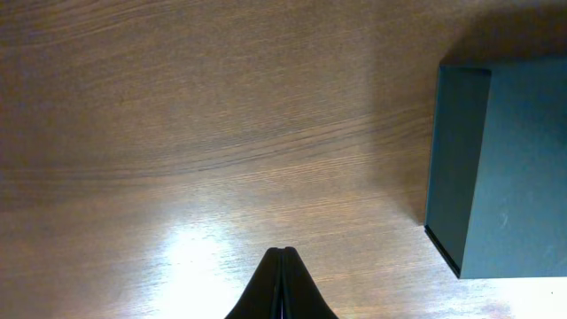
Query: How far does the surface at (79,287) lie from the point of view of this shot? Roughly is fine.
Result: 0.41 meters
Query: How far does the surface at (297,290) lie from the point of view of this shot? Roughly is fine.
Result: 0.06 meters
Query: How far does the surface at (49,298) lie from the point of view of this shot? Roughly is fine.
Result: 0.42 meters
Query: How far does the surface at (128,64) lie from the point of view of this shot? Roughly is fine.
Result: 0.29 meters
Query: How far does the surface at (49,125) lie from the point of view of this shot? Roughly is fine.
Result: 0.32 meters
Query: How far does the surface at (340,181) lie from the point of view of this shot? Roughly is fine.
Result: 0.32 meters
